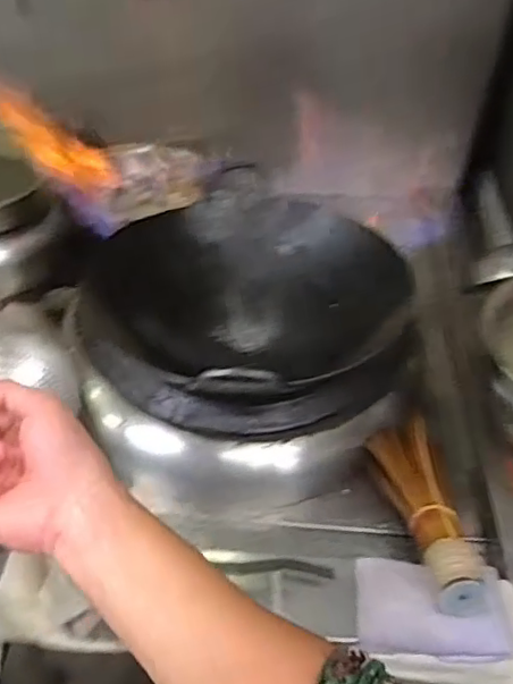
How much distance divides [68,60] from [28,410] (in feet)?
3.743

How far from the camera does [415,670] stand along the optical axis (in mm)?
675

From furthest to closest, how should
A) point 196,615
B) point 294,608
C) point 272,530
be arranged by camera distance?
point 272,530 → point 294,608 → point 196,615

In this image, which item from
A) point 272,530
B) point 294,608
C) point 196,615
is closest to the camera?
point 196,615

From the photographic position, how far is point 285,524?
88.0 cm

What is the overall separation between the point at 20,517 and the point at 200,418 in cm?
49.7

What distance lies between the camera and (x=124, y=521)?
370 mm

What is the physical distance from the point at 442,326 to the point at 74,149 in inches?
25.79

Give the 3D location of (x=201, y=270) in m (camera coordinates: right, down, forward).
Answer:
(-0.086, -0.096, 1.037)

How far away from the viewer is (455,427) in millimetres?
1029

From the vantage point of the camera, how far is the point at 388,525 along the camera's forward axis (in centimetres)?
85.7

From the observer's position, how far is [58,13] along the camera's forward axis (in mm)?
1340

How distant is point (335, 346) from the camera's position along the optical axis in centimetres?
100.2

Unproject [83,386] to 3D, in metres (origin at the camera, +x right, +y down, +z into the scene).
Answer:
(-0.248, 0.068, 0.949)

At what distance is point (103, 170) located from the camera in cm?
109.3

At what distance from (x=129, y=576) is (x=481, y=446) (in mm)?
712

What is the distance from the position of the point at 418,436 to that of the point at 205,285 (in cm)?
37.9

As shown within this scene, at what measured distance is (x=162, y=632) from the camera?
0.337 metres

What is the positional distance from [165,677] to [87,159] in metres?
0.902

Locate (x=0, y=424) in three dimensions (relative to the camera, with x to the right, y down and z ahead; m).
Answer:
(-0.171, 0.056, 0.435)

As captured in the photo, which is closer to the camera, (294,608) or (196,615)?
(196,615)
